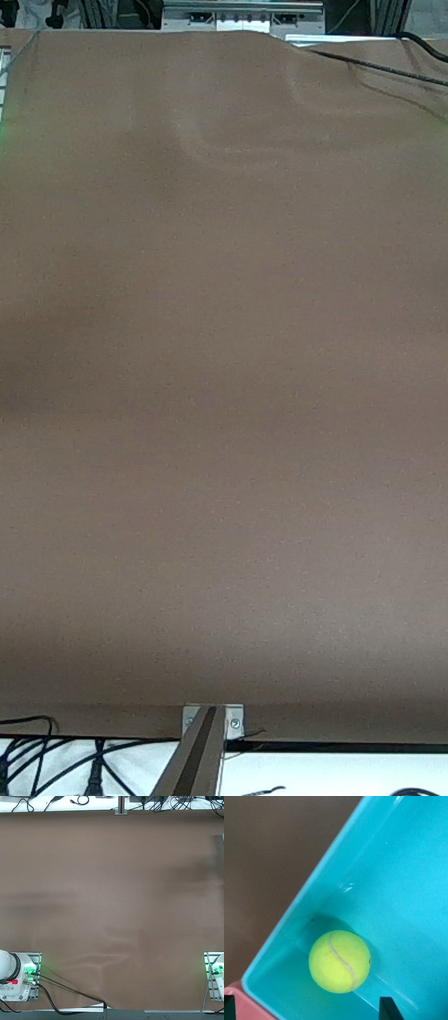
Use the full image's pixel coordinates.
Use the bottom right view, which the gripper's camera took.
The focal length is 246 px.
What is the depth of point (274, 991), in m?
0.25
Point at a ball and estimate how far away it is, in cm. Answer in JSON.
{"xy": [339, 962], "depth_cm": 25.0}
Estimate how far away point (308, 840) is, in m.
0.27
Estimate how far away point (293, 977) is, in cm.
28.1
